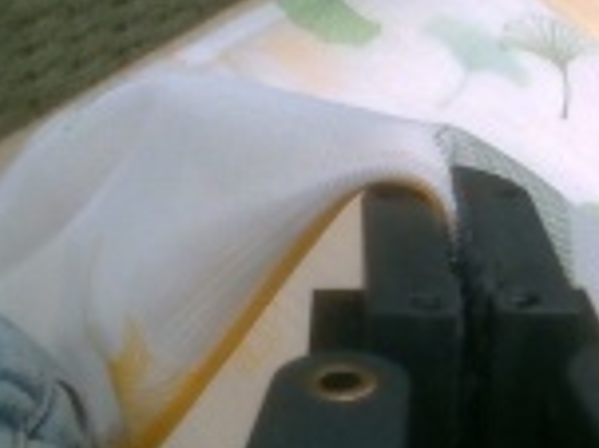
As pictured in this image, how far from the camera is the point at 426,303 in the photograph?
0.079 meters

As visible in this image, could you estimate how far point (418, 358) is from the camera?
7.8 centimetres

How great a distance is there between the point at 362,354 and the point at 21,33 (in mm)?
259

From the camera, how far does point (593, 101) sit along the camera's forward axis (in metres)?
0.396

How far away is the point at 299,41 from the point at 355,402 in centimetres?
32.8

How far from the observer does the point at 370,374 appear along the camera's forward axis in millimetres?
71

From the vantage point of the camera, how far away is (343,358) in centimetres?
7.4

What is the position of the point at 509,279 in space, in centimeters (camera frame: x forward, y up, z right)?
(8.1, -0.5, 2.0)

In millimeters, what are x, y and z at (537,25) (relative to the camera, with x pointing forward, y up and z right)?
(420, 99, 119)

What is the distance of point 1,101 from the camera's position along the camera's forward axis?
0.313 meters

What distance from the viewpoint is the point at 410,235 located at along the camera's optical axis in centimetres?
9.2

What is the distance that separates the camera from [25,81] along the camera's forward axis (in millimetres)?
316

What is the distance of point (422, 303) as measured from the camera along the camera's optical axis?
0.079 m

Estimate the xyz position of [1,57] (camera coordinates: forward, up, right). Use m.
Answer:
(0.299, 0.057, -0.101)
